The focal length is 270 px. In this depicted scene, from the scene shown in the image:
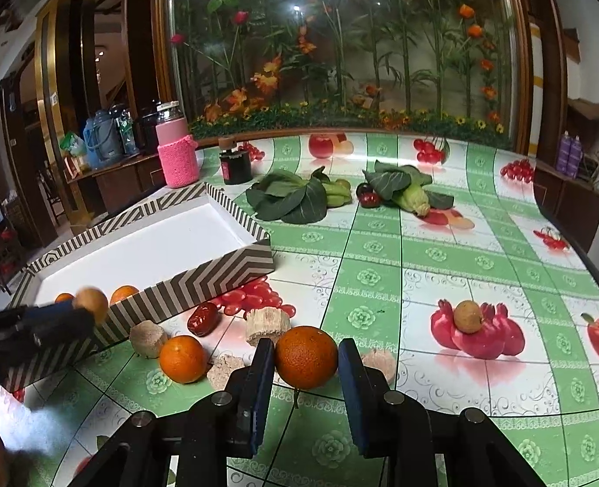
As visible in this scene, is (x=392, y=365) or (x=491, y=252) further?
(x=491, y=252)

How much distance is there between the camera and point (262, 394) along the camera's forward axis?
0.259 feet

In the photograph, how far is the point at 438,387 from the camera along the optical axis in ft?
0.448

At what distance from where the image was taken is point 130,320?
18.3cm

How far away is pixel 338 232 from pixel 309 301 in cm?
11.4

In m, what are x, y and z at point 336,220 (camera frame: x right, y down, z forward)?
(0.046, -0.029, 0.334)

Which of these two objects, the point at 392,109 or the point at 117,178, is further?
the point at 117,178

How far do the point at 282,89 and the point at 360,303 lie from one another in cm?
123.4

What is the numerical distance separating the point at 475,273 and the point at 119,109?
1996mm

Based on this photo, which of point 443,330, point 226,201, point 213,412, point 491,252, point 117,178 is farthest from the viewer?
point 117,178

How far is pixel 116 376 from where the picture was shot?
154mm

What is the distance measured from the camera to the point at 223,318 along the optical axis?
0.203 m

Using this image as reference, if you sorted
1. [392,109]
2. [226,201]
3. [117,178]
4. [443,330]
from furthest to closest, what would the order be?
[117,178]
[392,109]
[226,201]
[443,330]

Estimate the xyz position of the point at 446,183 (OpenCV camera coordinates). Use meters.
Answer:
(0.265, -0.116, 0.432)

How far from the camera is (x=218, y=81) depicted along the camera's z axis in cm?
118.1

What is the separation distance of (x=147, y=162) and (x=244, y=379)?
1.546 m

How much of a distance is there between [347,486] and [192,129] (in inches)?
62.27

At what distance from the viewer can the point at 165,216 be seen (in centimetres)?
38.0

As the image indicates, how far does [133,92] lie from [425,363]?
5.788 feet

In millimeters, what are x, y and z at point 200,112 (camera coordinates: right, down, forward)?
(-536, -737, 1290)

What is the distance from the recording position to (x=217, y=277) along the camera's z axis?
21.6 cm

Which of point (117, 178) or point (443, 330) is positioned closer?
point (443, 330)

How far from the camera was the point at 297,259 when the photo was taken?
0.264m
